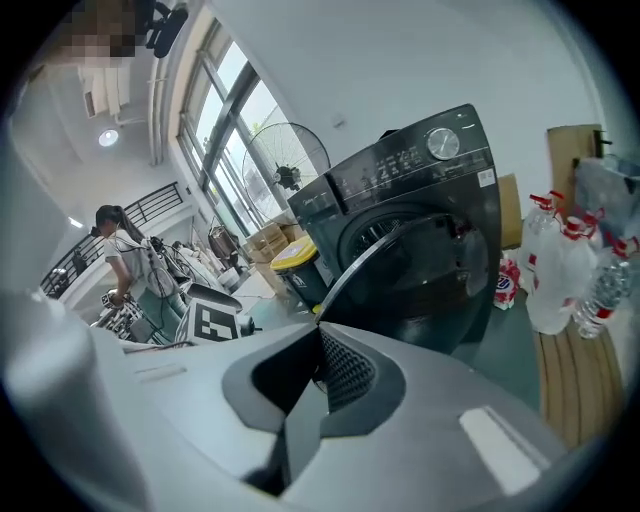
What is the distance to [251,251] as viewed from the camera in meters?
1.524

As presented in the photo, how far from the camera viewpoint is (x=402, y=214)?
1.180ft

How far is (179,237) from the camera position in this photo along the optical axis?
4.290 m

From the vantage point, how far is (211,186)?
3.137 m

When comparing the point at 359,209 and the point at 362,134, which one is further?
the point at 362,134

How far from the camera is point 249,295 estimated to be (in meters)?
2.279

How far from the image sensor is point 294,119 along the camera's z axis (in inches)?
41.15

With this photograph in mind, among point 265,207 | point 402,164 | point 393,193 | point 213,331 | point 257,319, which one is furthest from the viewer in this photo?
point 265,207

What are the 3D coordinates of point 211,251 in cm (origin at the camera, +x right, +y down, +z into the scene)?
(-277.5, -1.8, 336.5)

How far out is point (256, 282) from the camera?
2.625m

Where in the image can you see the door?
(400, 269)

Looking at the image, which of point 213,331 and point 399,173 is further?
point 399,173

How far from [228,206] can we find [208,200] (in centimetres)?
124.2

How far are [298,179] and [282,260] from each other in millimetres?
662

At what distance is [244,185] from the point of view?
234.5cm

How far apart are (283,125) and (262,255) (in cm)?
111.1

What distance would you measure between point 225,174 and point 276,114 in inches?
67.29

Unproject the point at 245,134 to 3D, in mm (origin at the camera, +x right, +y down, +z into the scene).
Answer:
(-1082, -1699, 1721)
